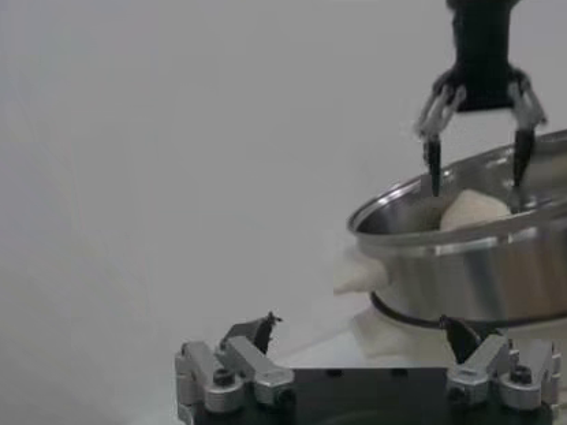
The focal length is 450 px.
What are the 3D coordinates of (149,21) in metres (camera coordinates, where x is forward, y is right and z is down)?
(0.618, -0.174, -0.251)

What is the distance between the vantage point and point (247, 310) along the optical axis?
0.70m

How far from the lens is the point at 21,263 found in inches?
25.98

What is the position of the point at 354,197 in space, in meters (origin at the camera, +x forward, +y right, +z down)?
(0.677, 0.109, -0.023)

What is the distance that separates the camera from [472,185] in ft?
1.56

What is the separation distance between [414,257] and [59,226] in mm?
522

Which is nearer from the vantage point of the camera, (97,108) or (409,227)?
(409,227)

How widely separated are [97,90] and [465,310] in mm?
544

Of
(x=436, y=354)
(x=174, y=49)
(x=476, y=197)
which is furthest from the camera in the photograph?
(x=174, y=49)

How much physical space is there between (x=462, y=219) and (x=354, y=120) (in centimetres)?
27.6

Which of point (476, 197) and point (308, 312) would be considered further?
point (308, 312)

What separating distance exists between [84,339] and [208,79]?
1.360 feet

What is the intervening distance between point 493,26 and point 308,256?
1.365 ft

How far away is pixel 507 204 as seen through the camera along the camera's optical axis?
1.511 feet

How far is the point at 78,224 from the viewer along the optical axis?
65.6cm

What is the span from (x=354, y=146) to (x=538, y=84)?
12.30 inches

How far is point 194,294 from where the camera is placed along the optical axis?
687 mm

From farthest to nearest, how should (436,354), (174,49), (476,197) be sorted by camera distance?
(174,49) → (476,197) → (436,354)

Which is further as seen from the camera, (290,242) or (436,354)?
(290,242)

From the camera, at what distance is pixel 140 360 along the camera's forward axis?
69.9 centimetres

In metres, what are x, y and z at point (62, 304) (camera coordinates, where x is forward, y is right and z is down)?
(0.674, -0.312, 0.130)

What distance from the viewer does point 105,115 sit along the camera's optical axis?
634 millimetres

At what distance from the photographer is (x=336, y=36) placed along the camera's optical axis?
63.6 centimetres
